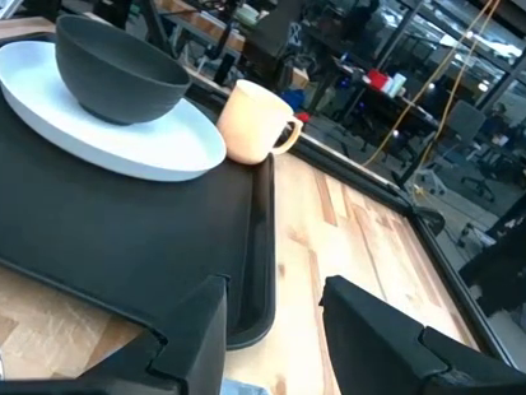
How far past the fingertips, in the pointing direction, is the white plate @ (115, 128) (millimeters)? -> approx. 371 millimeters
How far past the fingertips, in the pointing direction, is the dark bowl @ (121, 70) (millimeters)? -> approx. 322 millimeters
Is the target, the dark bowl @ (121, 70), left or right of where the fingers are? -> left
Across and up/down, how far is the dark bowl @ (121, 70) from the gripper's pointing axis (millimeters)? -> left 127 millimeters, up 59 millimeters
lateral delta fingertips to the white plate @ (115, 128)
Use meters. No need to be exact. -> left 0.15 meters
